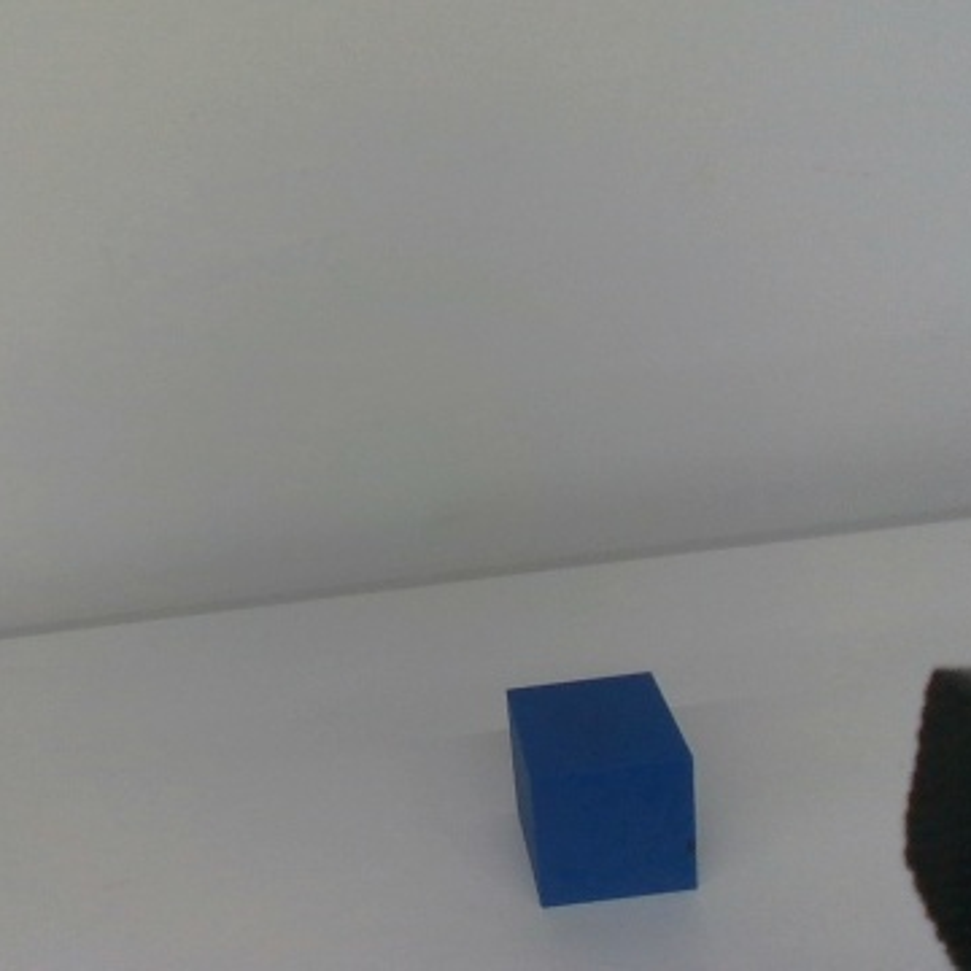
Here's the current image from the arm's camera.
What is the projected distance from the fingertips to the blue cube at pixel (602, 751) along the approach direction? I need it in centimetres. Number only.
22
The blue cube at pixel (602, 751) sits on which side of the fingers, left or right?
right
